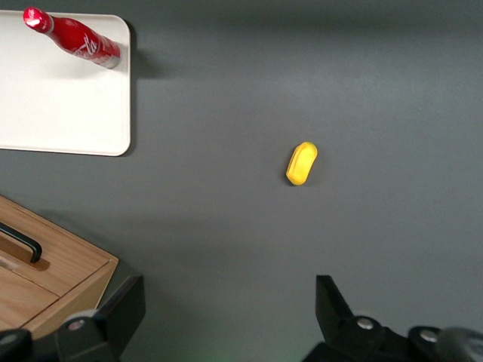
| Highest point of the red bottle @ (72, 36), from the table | 18.0 centimetres |
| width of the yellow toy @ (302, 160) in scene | 4.1 centimetres |
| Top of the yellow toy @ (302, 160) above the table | 4.8 centimetres |
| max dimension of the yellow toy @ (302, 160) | 8.0 centimetres |
